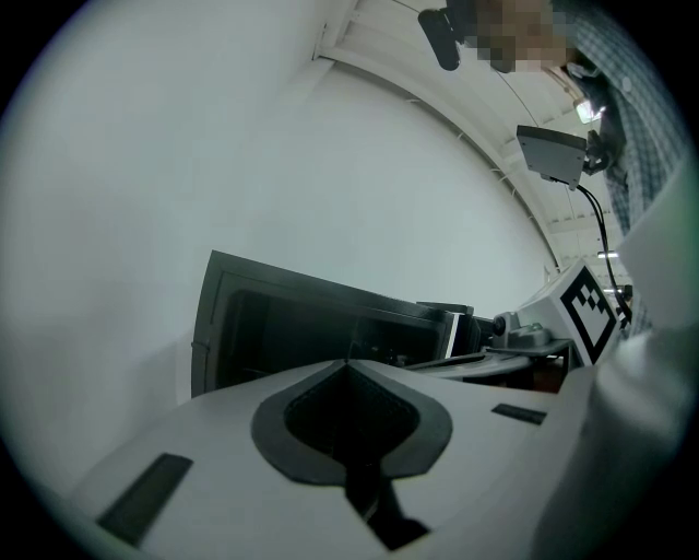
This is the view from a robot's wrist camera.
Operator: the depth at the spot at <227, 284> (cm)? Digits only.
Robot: 14.4
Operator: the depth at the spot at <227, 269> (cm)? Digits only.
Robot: 14.5
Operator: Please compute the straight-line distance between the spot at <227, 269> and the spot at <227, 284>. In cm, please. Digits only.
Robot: 1.6
